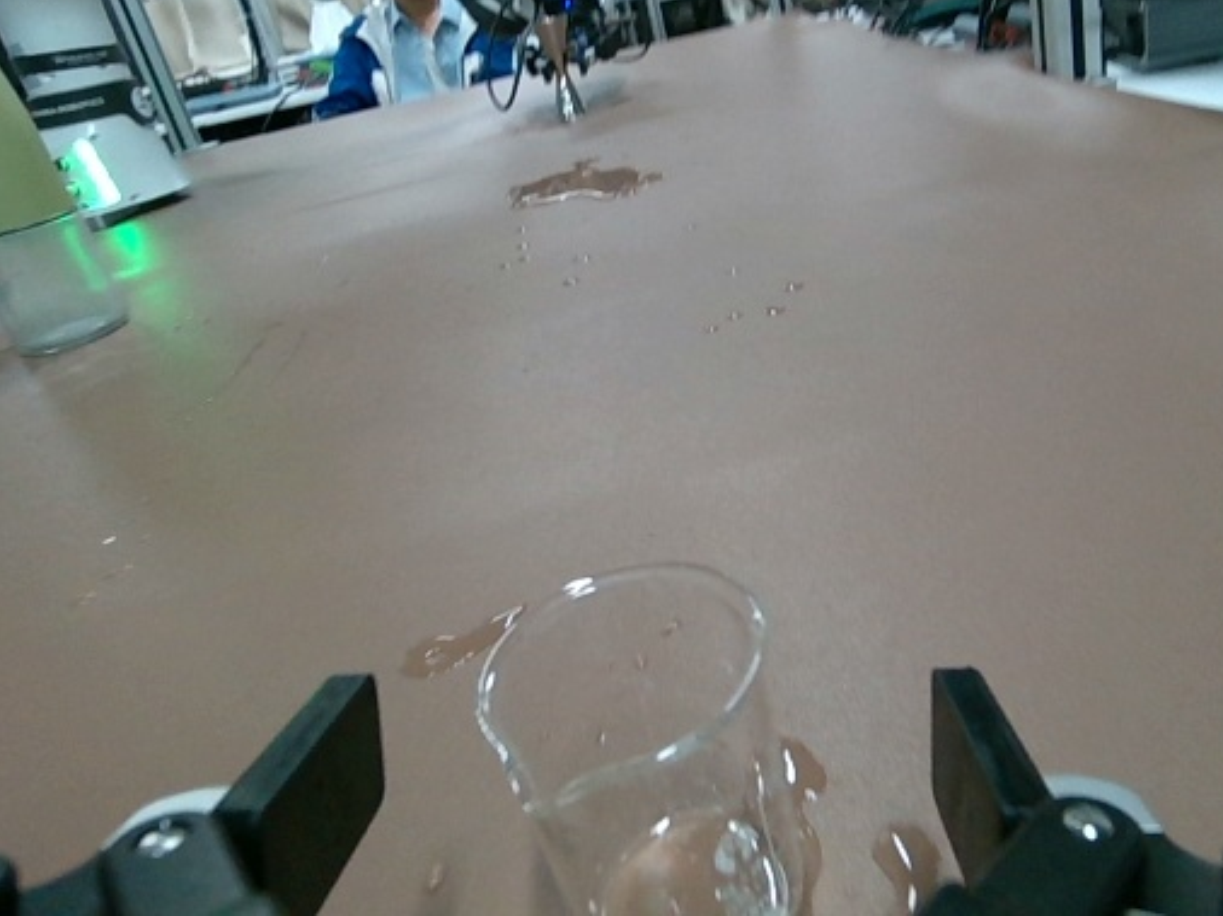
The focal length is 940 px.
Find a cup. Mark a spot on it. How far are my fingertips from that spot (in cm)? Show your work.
Where the fingertips would meet: at (659, 680), depth: about 16.4 cm
Cup: at (627, 723), depth: about 22.5 cm
Forward = object depth - fingertip depth = 22.5 - 16.4 = 6.1 cm
Right of the fingertips: about -1.2 cm
Down from the fingertips: about 3.3 cm
Total distance = sqrt(forward^2 + right^2 + down^2) = sqrt(6.1^2 + (-1.2)^2 + 3.3^2) = 7.0 cm
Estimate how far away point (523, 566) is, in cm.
29.5
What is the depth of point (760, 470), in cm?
31.9
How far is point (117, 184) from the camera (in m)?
1.087
